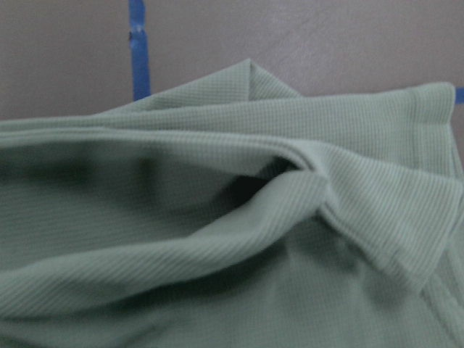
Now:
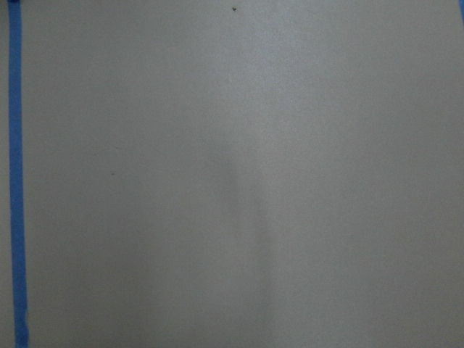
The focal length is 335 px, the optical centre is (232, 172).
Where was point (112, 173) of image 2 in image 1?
out of view
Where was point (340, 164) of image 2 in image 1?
out of view
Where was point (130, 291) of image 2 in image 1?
out of view
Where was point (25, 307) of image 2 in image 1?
out of view
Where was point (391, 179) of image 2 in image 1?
out of view
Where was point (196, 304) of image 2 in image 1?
out of view
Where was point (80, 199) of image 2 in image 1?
out of view
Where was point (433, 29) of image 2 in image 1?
out of view
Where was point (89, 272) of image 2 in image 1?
out of view
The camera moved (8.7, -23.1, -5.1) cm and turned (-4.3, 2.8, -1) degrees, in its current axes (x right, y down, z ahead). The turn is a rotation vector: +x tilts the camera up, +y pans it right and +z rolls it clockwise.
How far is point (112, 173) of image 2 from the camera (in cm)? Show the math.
Match in image 1: out of view, so can't triangulate
Depth by eye ≈ 26.9 cm
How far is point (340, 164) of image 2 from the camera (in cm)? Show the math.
Match in image 1: out of view, so can't triangulate
Depth by eye ≈ 28.0 cm
